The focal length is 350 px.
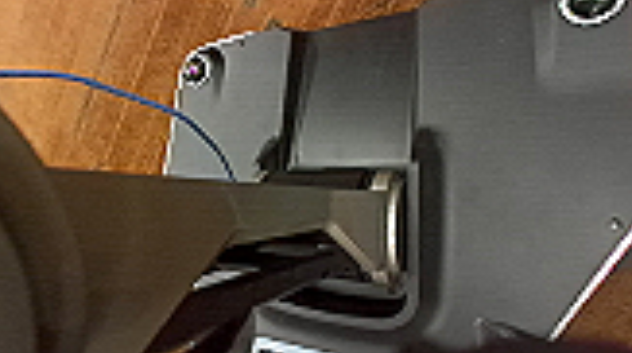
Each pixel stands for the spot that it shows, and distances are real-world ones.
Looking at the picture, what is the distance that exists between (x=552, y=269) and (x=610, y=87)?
188mm

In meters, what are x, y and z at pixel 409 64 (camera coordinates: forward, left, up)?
(0.468, -0.125, 0.151)

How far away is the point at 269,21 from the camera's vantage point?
86.2 centimetres

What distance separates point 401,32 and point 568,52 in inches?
8.02

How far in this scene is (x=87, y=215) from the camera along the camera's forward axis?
0.332 feet

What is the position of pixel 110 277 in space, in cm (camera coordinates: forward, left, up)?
(10.5, 6.1, -3.0)

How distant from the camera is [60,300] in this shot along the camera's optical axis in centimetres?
8.4

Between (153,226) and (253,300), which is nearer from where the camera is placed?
(153,226)

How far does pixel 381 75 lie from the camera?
1.591 ft

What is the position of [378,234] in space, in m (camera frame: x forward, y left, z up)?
(0.315, -0.056, -0.052)

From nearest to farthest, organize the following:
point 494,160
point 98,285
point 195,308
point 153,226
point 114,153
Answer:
point 98,285
point 153,226
point 195,308
point 494,160
point 114,153

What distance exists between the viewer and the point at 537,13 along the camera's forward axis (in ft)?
1.24

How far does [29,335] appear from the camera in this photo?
81mm

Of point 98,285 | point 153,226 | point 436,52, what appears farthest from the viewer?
point 436,52

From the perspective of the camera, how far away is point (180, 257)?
13.2cm

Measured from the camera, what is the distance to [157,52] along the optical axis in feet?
3.37

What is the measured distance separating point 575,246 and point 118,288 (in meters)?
0.38

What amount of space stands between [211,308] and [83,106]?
1.24 metres

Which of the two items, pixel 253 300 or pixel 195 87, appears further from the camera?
pixel 195 87

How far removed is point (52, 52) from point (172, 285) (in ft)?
4.77

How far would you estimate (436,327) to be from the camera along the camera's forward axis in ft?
1.21

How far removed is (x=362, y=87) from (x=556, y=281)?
0.32m

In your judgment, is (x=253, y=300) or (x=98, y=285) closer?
(x=98, y=285)
